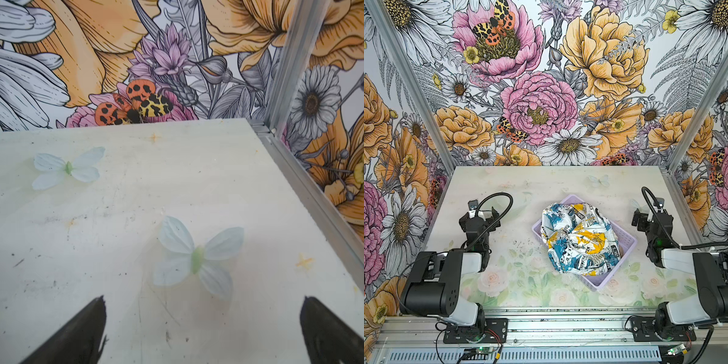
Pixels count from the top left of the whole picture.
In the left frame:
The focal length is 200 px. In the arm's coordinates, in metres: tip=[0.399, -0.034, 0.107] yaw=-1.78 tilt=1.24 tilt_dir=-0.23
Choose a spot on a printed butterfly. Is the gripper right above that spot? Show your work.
Printed butterfly: at (197, 258)
Going straight down, the gripper lands at: (195, 353)
Offset right in the image ≈ 0.000 m
Offset up in the image ≈ 0.080 m
Image right, in the arm's axes = (cos(yaw), sin(yaw)) = (cos(-1.78), sin(-1.78)) = (-0.208, -0.978)
Image up, in the arm's axes = (-sin(yaw), cos(yaw)) = (0.978, -0.208)
Move = offset right · image right + offset up · image up = 0.000 · (-0.208, -0.978) + 0.080 · (0.978, -0.208) = (0.078, -0.017) m
New position = tip + move = (0.399, -0.034) + (0.078, -0.017) = (0.477, -0.051) m
Distance to move = √(0.078² + (-0.017)²) = 0.080 m
Lined up (within 0.02 m)? 0.080 ≥ 0.02, so no
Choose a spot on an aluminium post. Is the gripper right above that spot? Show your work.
Aluminium post: at (287, 63)
Going straight down, the gripper lands at: (195, 353)
Offset right in the image ≈ 0.168 m
Offset up in the image ≈ 0.413 m
Image right, in the arm's axes = (cos(yaw), sin(yaw)) = (cos(-1.78), sin(-1.78)) = (-0.208, -0.978)
Image up, in the arm's axes = (-sin(yaw), cos(yaw)) = (0.978, -0.208)
Move = offset right · image right + offset up · image up = 0.168 · (-0.208, -0.978) + 0.413 · (0.978, -0.208) = (0.369, -0.250) m
New position = tip + move = (0.399, -0.034) + (0.369, -0.250) = (0.768, -0.284) m
Distance to move = √(0.369² + (-0.250)²) = 0.446 m
Lined up (within 0.02 m)? 0.446 ≥ 0.02, so no
